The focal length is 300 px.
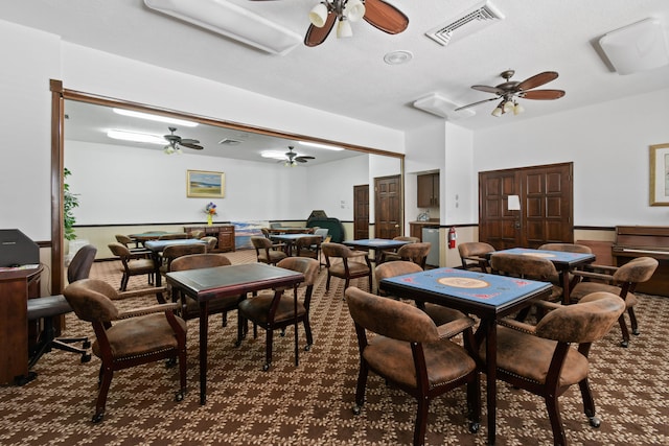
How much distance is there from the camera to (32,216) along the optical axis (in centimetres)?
288

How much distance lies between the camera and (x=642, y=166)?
472cm

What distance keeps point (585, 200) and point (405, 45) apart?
4.45 meters

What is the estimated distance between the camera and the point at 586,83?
13.8 ft

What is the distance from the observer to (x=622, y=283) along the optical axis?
105 inches

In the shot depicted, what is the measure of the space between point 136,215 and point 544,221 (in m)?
9.81

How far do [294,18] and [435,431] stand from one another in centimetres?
344

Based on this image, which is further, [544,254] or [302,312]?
[544,254]

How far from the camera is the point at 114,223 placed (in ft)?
26.2

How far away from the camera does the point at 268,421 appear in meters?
1.84

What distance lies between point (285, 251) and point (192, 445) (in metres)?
4.44

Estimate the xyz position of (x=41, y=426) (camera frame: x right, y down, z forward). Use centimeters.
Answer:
(-175, 122, 180)

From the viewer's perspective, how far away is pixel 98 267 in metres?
6.83

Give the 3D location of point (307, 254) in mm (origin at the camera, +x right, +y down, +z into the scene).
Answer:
(-496, 584, 5617)

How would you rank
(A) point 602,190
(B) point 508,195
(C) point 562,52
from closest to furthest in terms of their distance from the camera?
(C) point 562,52
(A) point 602,190
(B) point 508,195

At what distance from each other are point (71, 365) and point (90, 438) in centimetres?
117

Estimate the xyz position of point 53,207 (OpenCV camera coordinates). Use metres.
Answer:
(-2.76, -0.15, 2.97)

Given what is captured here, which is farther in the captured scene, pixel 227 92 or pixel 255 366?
pixel 227 92

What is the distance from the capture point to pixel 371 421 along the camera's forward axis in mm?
1828

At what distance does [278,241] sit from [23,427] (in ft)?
15.3

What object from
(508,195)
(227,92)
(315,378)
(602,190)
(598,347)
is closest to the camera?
(315,378)

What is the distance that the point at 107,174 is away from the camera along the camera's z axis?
790 centimetres
